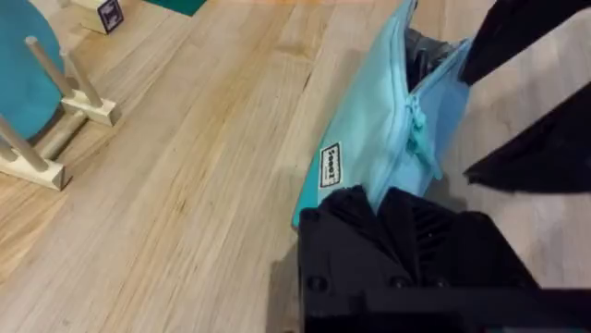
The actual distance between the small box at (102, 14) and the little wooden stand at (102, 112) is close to 4.8 in.
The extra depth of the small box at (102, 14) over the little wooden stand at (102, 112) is 2.1 in.
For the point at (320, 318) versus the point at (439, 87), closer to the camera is the point at (320, 318).
